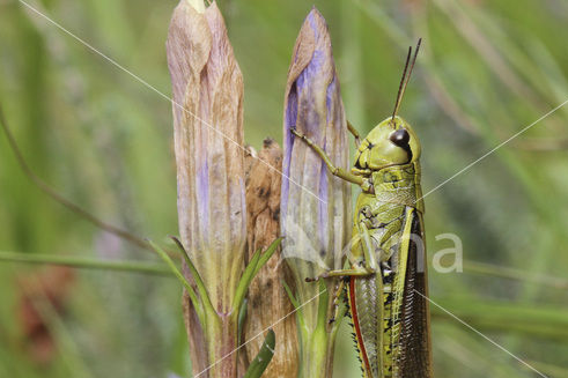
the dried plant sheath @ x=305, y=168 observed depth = 10.5 cm
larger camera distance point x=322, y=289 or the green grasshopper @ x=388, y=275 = The green grasshopper @ x=388, y=275
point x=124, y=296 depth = 18.7 cm
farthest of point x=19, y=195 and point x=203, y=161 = Point x=19, y=195
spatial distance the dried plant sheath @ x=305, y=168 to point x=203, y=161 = 1.1 cm
